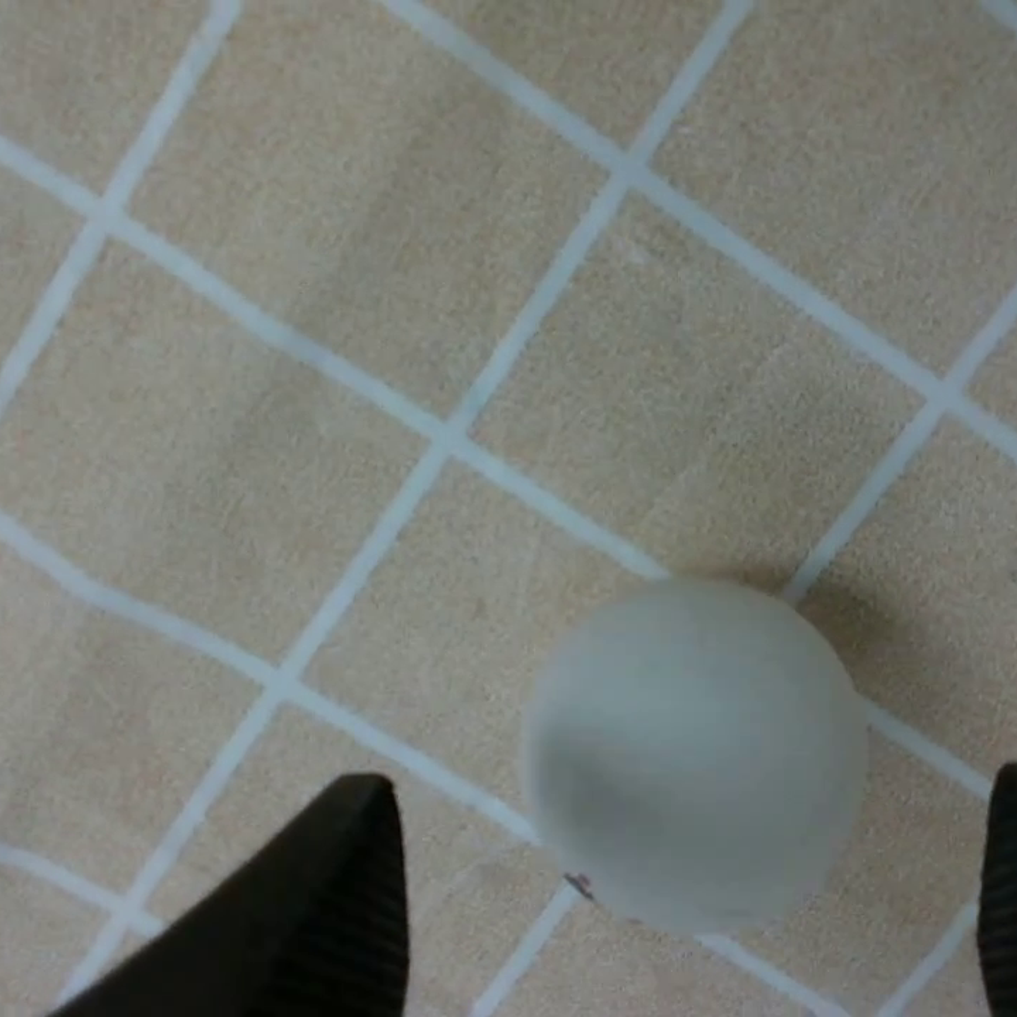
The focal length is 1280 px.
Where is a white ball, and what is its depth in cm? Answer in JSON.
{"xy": [691, 757], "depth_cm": 16.8}
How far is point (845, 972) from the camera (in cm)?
18.2
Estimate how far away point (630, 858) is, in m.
0.17
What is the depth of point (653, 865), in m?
0.17
